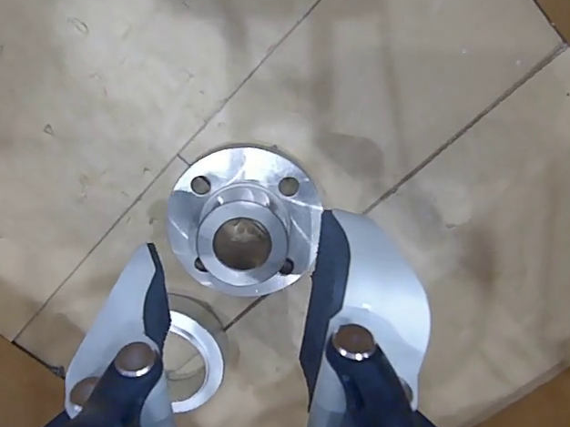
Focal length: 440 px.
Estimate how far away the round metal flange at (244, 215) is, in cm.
16.7
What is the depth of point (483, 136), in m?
0.149
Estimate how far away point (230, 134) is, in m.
0.151
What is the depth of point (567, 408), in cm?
17.2
